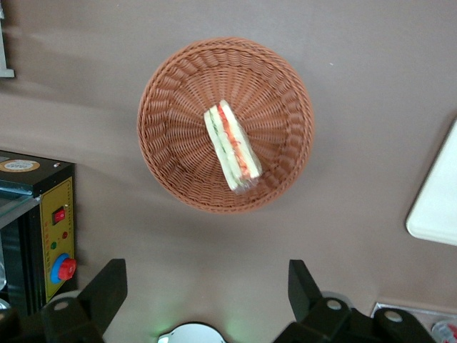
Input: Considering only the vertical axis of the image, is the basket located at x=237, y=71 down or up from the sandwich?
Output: up
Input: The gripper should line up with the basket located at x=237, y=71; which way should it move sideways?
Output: right
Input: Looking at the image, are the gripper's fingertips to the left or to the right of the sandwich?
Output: left
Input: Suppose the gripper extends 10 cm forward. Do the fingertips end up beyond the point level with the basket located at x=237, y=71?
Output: No.
